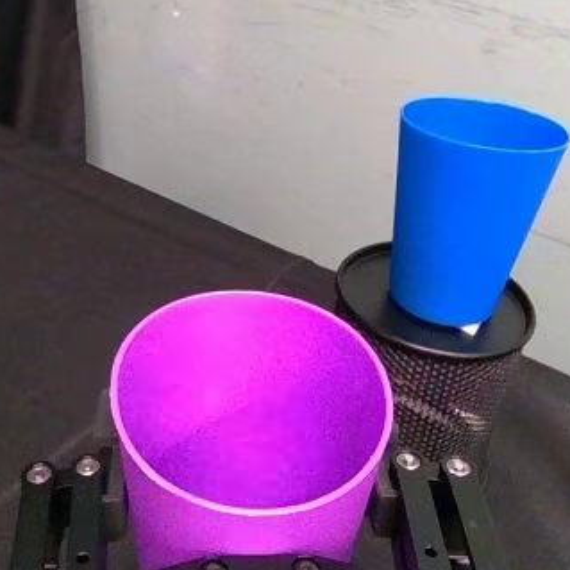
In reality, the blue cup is 5 cm wide.
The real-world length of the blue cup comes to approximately 9 cm.
